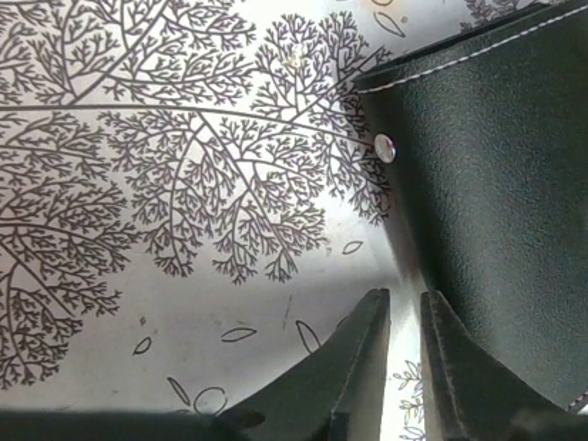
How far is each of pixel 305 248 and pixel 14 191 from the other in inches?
2.24

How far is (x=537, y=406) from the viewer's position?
75 millimetres

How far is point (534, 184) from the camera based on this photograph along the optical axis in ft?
0.457

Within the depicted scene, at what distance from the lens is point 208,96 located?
127 millimetres

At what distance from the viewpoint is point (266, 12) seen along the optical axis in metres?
0.130

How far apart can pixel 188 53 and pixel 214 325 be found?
5.5 centimetres

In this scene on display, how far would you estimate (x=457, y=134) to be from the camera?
132mm

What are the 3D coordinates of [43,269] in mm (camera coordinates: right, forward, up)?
(-43, 117, -9)

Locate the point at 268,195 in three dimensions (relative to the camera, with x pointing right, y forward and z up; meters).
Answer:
(-0.005, 0.135, 0.005)

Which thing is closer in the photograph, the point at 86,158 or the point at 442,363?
the point at 442,363

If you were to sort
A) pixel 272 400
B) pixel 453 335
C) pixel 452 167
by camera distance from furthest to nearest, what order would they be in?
pixel 452 167 > pixel 453 335 > pixel 272 400

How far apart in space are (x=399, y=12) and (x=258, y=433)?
110 millimetres

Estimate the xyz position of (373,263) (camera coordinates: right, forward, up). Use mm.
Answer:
(20, 149, -11)

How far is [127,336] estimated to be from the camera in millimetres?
125

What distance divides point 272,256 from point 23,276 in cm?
4.7

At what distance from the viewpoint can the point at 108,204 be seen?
0.398 ft

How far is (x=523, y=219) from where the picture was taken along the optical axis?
140mm

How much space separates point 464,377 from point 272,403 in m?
0.028

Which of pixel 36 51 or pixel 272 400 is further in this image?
pixel 36 51

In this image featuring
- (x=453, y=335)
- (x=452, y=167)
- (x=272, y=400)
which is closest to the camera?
(x=272, y=400)

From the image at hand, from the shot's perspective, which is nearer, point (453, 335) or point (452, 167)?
point (453, 335)

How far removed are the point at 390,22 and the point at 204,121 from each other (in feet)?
0.169

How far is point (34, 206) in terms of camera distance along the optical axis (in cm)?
11.6
